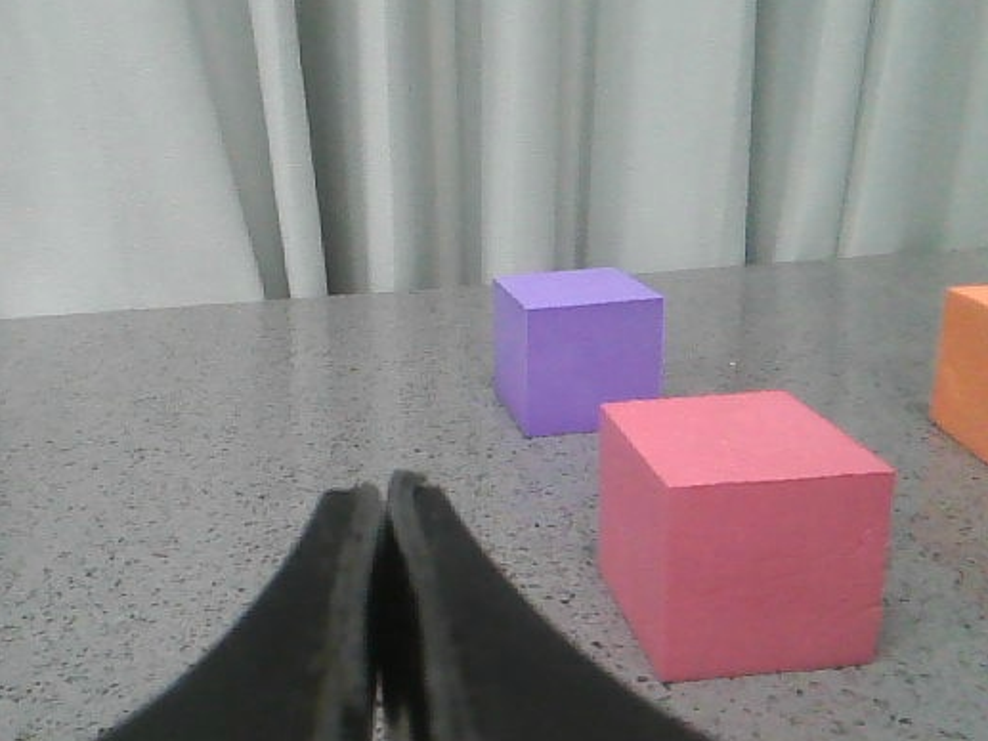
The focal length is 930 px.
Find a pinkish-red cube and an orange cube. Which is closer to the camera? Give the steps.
Pinkish-red cube: pixel (746, 512), depth ≈ 24.1 cm
Orange cube: pixel (962, 373), depth ≈ 38.2 cm
Compare the depths: 24.1 < 38.2
Closer to the camera: pinkish-red cube
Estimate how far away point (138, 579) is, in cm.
31.9
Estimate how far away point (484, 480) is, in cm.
37.5
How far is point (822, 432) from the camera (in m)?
0.264
